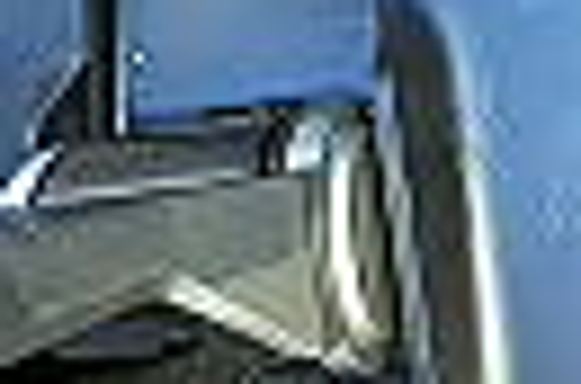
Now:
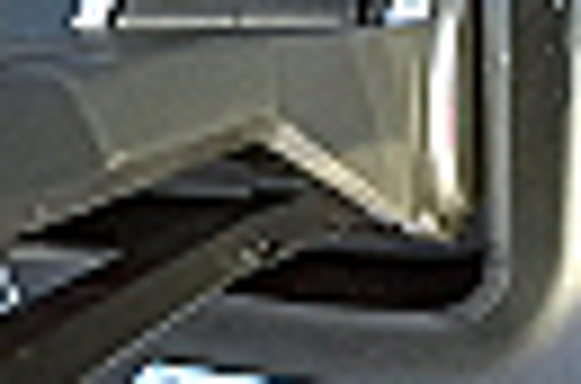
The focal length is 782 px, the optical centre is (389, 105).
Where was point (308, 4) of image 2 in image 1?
[213, 161]
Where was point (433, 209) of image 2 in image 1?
[350, 342]
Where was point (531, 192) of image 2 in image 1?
[445, 314]
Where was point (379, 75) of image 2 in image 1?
[275, 221]
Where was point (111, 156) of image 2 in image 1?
out of view
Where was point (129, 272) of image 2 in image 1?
out of view
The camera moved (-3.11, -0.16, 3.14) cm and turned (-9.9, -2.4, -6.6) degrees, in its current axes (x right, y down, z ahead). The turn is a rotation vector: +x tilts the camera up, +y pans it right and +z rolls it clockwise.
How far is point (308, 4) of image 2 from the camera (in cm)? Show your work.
Same point in image 1: (213, 161)
Lens distortion: small
Corrected for the turn = (213, 161) rotated by (9.9, 2.4, 6.6) degrees = (249, 7)
Disparity in x = 249 - 308 = -59 px
Pixels from centre = 249 - 389 = -140 px
Depth = (focal length · move right - pixels from centre · move ahead) / disparity = (782 · (-3.11) - (-140) · 3.14) / (-59) = (-2432.02 - (-439.6)) / (-59) = -1992.42 / (-59) = 33.8 cm
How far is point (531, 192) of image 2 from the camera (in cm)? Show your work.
Same point in image 1: (445, 314)
Lens distortion: small
Corrected for the turn = (445, 314) rotated by (9.9, 2.4, 6.6) degrees = (460, 182)
Disparity in x = 460 - 531 = -71 px
Pixels from centre = 460 - 389 = 71 px
Depth = (focal length · move right - pixels from centre · move ahead) / disparity = (782 · (-3.11) - 71 · 3.14) / (-71) = (-2432.02 - 222.94) / (-71) = -2654.96 / (-71) = 37.4 cm
